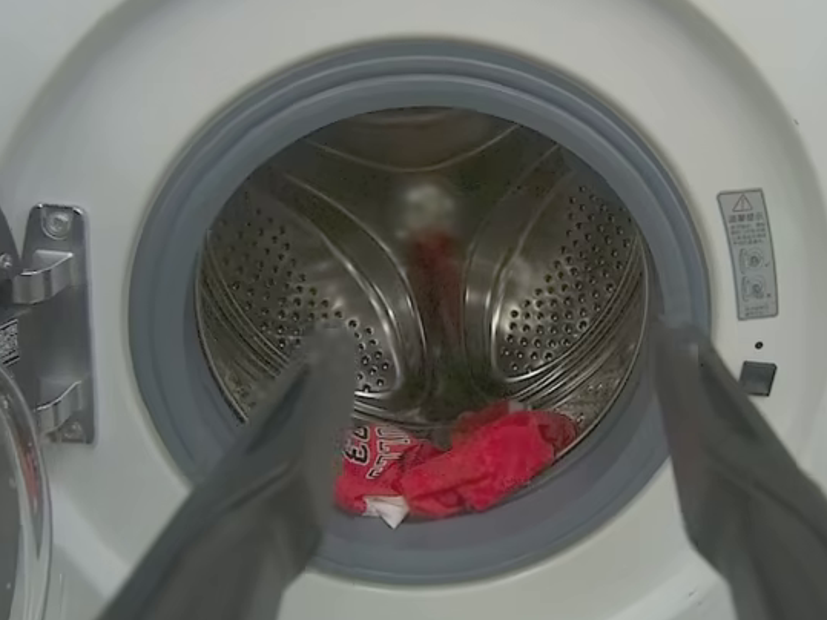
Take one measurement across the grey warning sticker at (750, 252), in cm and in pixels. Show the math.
Physical span ≈ 8.2 cm
Edges: (740, 190), (762, 319)
Apparent span = √((762 - 740)² + (319 - 190)²) = 131 px
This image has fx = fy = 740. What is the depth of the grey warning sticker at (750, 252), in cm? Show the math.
Depth = focal length · physical span / apparent span = 740 · 8.2 / 131 = 46.3 cm
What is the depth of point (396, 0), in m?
0.377
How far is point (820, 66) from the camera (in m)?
0.392
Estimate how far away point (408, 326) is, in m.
0.821
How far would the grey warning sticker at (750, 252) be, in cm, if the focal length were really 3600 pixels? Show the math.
Depth = focal length · physical span / apparent span = 3600 · 8.2 / 131 = 225.3 cm
